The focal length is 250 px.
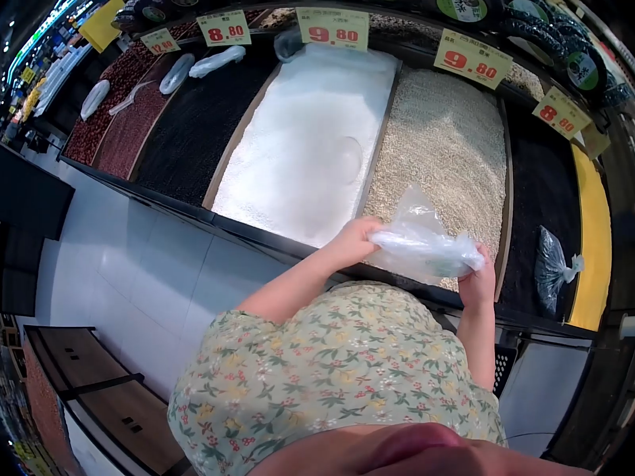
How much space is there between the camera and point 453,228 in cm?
54.3

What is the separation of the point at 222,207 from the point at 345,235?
0.393m

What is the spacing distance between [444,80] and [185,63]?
102.4 cm

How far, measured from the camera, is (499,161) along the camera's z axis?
0.564m

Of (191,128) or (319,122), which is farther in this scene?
(191,128)

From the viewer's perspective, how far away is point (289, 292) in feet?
1.280

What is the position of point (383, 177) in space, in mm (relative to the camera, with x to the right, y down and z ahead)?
(168, -153, 592)

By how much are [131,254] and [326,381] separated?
2299mm

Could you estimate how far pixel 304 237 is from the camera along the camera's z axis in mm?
596

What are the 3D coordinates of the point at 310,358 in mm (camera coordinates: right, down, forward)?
(-6, 118, 218)

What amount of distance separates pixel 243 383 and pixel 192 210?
587mm

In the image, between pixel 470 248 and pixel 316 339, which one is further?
pixel 470 248

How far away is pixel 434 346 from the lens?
0.261 m

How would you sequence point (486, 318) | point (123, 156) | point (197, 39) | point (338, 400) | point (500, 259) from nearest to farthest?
point (338, 400) → point (486, 318) → point (500, 259) → point (123, 156) → point (197, 39)

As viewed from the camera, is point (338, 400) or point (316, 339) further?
point (316, 339)

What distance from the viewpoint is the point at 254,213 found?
613 millimetres

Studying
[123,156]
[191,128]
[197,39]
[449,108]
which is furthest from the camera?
[197,39]

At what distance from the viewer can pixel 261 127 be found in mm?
654

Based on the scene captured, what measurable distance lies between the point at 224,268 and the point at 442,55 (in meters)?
1.538

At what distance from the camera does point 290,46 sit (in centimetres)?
69.0

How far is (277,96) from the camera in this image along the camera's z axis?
0.660 metres

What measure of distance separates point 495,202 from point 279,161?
0.612 metres

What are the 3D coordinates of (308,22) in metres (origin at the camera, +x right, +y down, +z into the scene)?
(-0.025, -0.655, 0.528)
